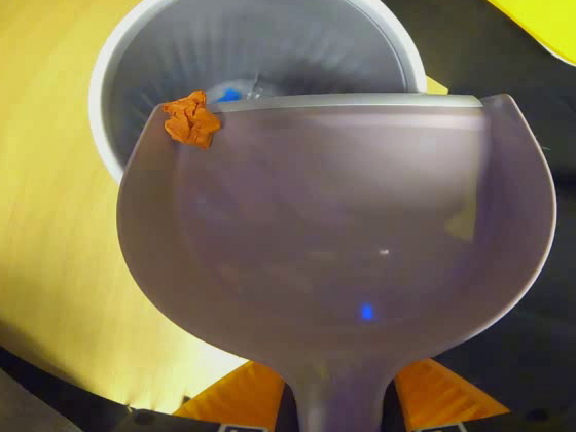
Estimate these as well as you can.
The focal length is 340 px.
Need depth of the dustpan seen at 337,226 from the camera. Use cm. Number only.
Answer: 17.5
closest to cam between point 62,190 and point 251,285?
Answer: point 251,285
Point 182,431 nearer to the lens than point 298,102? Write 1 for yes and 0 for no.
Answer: 1
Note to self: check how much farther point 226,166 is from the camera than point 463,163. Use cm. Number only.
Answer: 2.5
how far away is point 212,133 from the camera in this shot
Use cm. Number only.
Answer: 18.9
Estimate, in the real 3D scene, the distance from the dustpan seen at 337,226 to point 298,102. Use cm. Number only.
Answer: 8.5
